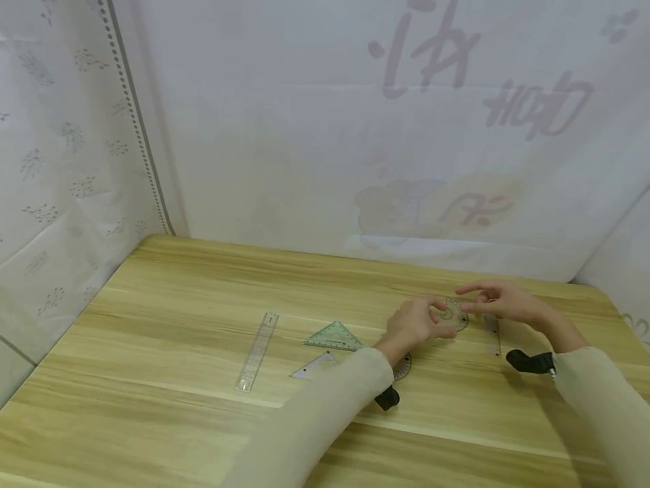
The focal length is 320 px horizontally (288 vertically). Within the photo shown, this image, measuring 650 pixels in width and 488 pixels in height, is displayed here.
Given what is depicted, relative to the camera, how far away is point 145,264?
2.062 ft

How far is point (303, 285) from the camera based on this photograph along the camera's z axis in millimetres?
639

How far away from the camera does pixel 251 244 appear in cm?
69.1

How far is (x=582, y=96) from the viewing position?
18.92 inches

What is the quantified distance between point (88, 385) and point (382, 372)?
437 millimetres

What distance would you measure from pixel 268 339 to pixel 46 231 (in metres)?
0.393

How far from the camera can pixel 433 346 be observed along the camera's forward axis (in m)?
0.560

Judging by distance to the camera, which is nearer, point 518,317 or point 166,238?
point 518,317

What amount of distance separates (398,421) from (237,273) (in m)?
0.402

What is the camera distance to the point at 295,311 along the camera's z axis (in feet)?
1.946

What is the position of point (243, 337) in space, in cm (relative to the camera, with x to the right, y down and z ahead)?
(-14.2, 18.0, 53.8)

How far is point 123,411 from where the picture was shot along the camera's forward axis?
16.91 inches

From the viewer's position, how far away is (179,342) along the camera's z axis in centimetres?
51.7

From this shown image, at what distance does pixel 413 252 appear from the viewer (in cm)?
68.9

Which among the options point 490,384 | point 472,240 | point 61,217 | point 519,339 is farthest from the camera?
point 472,240

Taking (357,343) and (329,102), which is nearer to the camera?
(329,102)

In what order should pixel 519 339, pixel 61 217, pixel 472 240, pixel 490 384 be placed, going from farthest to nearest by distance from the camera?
pixel 472 240 > pixel 519 339 > pixel 490 384 > pixel 61 217

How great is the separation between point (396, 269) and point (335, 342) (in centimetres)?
23.1

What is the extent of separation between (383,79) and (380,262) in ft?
1.290

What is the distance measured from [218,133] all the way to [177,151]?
9.5cm

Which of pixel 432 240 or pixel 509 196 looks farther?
pixel 432 240

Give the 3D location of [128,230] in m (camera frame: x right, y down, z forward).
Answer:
(-0.407, -0.031, 0.619)

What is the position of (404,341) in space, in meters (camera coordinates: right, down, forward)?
(0.112, 0.153, 0.462)
